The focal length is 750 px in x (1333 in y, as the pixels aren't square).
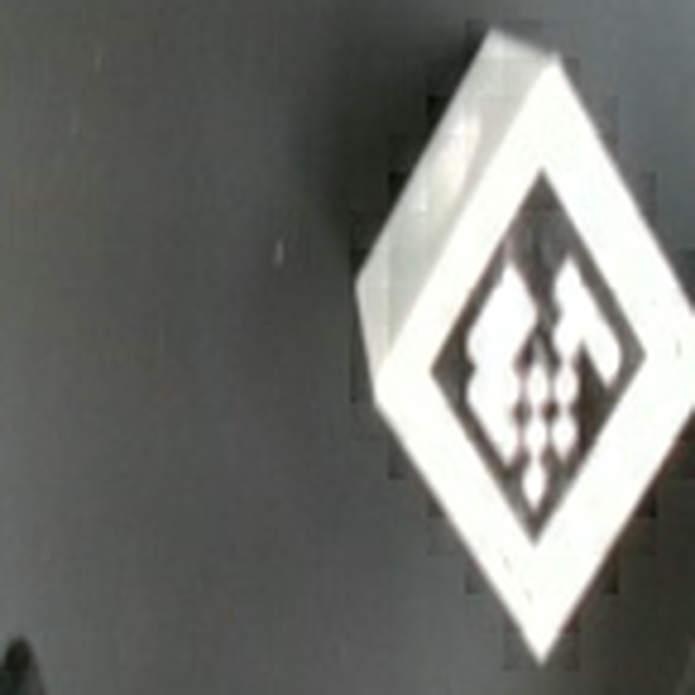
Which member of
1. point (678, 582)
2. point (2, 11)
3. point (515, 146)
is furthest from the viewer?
point (678, 582)

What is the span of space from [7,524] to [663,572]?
0.367 feet

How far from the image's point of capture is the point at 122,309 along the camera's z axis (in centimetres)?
12.0

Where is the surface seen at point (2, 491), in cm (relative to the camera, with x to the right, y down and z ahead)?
(-5.7, 1.3, 12.4)

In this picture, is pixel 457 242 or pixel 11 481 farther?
pixel 11 481

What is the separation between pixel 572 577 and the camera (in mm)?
99

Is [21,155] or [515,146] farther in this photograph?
[21,155]

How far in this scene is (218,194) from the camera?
0.389 feet

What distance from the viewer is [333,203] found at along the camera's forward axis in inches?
4.72

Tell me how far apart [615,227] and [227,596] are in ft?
0.237

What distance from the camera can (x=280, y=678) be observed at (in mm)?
133

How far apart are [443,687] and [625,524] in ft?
0.115

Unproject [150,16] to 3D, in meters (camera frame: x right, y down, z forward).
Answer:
(-0.030, -0.028, 0.113)

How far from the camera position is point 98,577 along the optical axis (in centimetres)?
12.8

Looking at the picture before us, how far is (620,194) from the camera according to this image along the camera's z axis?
0.300 feet

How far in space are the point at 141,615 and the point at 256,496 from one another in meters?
0.023

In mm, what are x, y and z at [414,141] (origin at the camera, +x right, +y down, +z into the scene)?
(11, -18, 119)

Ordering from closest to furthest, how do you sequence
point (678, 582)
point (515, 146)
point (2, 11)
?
1. point (515, 146)
2. point (2, 11)
3. point (678, 582)

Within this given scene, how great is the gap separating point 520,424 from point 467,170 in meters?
0.019

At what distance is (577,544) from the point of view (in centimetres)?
9.9

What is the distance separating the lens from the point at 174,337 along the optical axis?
122mm

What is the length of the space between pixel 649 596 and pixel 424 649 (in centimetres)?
3.9
